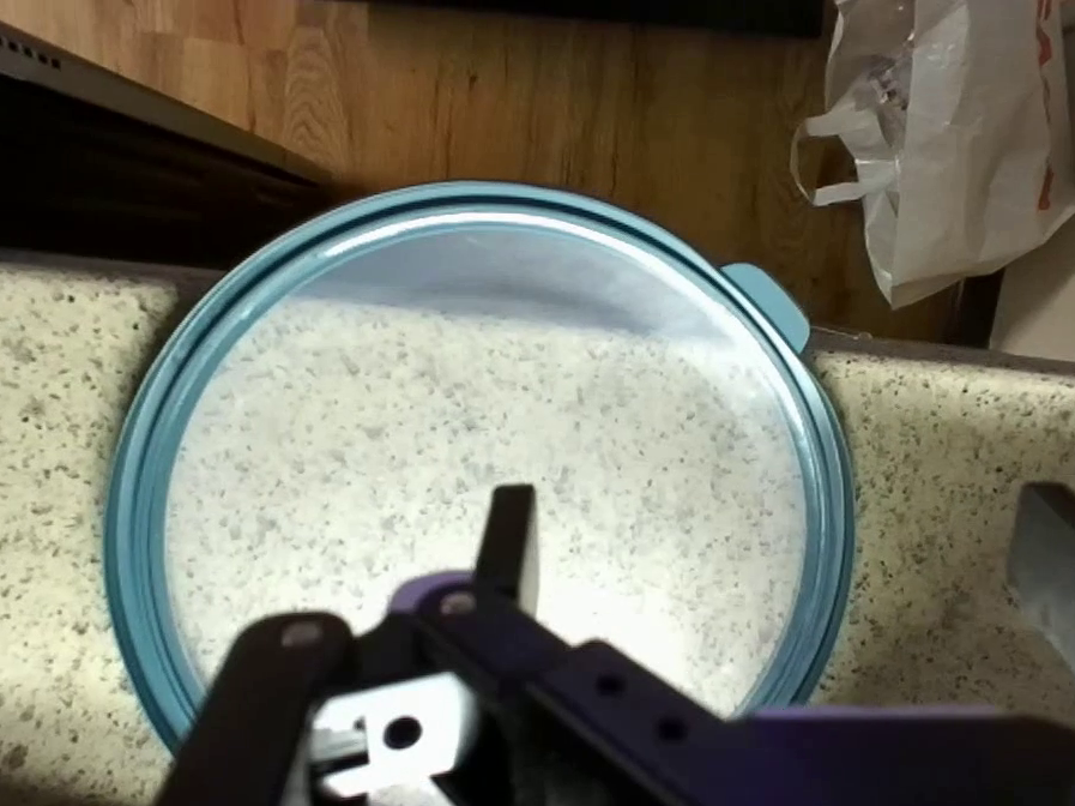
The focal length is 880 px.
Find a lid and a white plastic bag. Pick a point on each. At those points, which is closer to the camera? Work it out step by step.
Lid: at (475, 340), depth ≈ 35.4 cm
White plastic bag: at (943, 73), depth ≈ 89.2 cm
Comparison: 35.4 < 89.2
Closer: lid
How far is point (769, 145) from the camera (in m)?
1.189
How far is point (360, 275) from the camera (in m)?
0.344
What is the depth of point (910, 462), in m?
0.384
